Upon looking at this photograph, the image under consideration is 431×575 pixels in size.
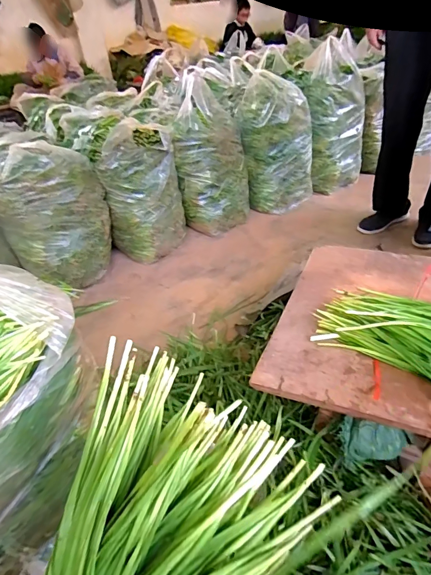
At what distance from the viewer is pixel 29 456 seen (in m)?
0.54

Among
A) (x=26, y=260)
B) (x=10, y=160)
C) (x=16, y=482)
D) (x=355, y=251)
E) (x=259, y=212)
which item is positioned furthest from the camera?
(x=259, y=212)

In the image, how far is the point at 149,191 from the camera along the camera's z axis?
55.24 inches

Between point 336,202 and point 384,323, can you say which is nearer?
point 384,323

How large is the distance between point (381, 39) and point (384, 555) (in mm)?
1426

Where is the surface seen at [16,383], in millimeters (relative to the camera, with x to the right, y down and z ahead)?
(-245, 118, 477)

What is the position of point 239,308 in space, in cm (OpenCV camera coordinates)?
(7.8, 6.9, 127.4)

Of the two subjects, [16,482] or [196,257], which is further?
[196,257]

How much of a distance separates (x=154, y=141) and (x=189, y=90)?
9.73 inches

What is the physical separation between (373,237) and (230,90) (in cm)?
86.1

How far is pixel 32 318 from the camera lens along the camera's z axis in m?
0.53

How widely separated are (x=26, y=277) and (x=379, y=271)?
2.132 ft

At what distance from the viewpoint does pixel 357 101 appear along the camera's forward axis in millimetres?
1737

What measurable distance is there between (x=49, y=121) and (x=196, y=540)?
1.74m

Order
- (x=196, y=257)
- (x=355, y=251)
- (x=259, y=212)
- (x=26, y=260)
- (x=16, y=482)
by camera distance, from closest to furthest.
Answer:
(x=16, y=482), (x=355, y=251), (x=26, y=260), (x=196, y=257), (x=259, y=212)

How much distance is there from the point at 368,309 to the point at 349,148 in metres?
1.45

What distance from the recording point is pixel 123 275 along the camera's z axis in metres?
1.50

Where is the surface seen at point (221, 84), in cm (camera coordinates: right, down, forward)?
(2.6, -92.2, 175.7)

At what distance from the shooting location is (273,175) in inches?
66.30

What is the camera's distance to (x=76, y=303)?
51.06 inches

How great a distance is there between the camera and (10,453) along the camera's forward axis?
0.51 meters

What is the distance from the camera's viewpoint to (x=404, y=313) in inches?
21.76

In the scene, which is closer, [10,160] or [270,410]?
[270,410]
